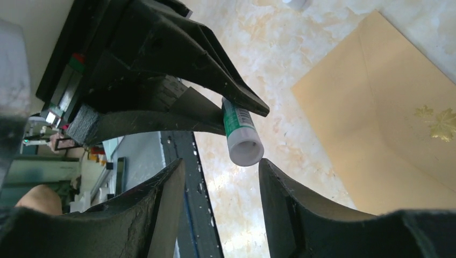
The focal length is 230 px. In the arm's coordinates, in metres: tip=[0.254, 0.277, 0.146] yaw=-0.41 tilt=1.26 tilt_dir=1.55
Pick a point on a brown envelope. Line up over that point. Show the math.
Brown envelope: at (364, 92)
Where the gripper would land: (221, 162)
Offset right in the image ≈ 0.047 m
Offset up in the image ≈ 0.068 m
Image right, in the arm's axes = (cos(yaw), sin(yaw)) = (cos(-0.41), sin(-0.41)) = (0.917, -0.399)
Image up, in the arm's axes = (-sin(yaw), cos(yaw)) = (0.399, 0.917)
Move = offset right × image right + offset up × image up = 0.047 × (0.917, -0.399) + 0.068 × (0.399, 0.917) = (0.070, 0.044) m
New position = tip + move = (0.254, 0.277) + (0.070, 0.044) = (0.324, 0.321) m
Length of the move = √(0.070² + 0.044²) = 0.083 m
Lined up to begin with (within 0.02 m)? 0.083 ≥ 0.02, so no
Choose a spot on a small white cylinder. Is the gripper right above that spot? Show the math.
Small white cylinder: at (246, 149)
Where the gripper would land: (221, 162)
Offset right in the image ≈ 0.026 m
Offset up in the image ≈ 0.006 m
Image right, in the arm's axes = (cos(yaw), sin(yaw)) = (cos(-0.41), sin(-0.41)) = (0.917, -0.399)
Image up, in the arm's axes = (-sin(yaw), cos(yaw)) = (0.399, 0.917)
Move = offset right × image right + offset up × image up = 0.026 × (0.917, -0.399) + 0.006 × (0.399, 0.917) = (0.026, -0.005) m
New position = tip + move = (0.254, 0.277) + (0.026, -0.005) = (0.280, 0.272) m
Length of the move = √(0.026² + (-0.005)²) = 0.026 m
Lined up (within 0.02 m)? 0.026 ≥ 0.02, so no
